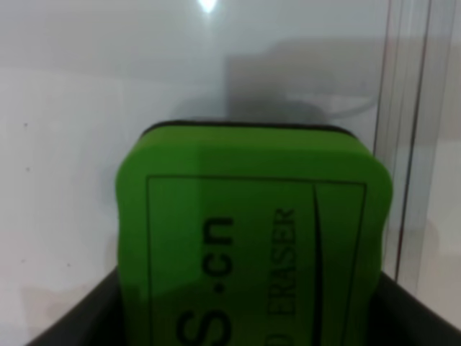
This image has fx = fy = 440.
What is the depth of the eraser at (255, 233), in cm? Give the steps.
Actual size ≈ 5.5 cm
Endpoints: (119, 233), (382, 233)
Apparent size = 382 − 119 = 263 px
Depth = focal length × actual size / apparent size = 440 × 5.5 / 263 = 9.2 cm
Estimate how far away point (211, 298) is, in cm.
9.7
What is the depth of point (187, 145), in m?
0.088
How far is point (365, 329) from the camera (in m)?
0.102
